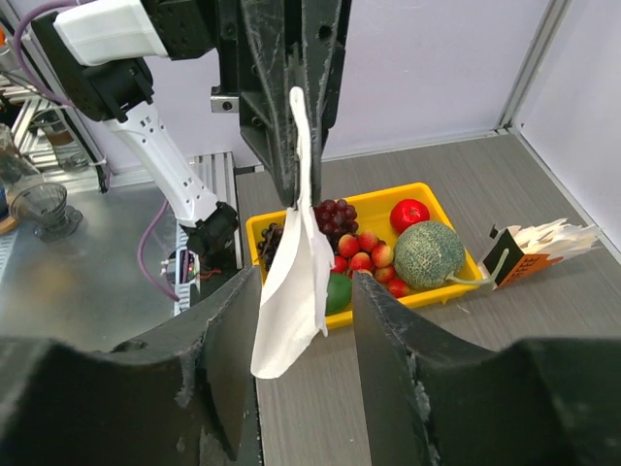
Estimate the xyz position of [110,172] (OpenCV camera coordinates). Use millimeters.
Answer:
(-472, -141, 883)

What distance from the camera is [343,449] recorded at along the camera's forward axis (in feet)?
1.774

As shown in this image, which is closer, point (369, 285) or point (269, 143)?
point (369, 285)

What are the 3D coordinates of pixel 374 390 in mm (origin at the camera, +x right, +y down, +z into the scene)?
(16, 40, 97)

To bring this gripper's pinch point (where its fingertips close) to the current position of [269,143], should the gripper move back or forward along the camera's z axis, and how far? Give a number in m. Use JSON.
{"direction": "forward", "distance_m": 0.061}

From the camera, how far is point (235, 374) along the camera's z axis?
0.340 feet

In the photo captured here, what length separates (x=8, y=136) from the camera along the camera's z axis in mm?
822

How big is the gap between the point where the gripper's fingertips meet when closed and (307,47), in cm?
11.1

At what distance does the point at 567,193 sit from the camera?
32.43 inches

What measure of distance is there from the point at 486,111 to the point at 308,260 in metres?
0.987

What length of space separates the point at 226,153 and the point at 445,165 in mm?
526

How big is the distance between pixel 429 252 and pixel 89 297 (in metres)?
0.613

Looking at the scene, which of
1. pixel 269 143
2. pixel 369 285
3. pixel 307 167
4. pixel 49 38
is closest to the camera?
pixel 369 285

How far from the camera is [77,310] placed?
2.247 ft

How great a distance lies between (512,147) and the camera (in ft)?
3.021

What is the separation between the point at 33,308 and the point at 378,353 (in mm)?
806

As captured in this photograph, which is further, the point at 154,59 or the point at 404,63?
the point at 404,63

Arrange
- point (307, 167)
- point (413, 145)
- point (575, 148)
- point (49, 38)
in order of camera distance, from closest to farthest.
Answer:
point (307, 167)
point (49, 38)
point (575, 148)
point (413, 145)

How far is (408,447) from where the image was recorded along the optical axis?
0.073 m

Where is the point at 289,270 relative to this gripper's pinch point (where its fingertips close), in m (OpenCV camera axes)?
(-0.007, -0.002, 0.016)

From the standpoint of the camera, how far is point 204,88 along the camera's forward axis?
79.0 cm

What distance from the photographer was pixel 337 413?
57.0cm

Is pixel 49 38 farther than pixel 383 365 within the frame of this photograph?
Yes

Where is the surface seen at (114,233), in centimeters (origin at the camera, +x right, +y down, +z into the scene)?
(-41.4, 0.2, 79.1)

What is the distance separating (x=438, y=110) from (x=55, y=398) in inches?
40.39

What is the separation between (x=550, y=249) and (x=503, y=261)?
7.6 cm

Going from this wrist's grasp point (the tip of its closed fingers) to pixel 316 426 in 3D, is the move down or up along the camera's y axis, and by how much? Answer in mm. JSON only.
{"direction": "down", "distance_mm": 269}
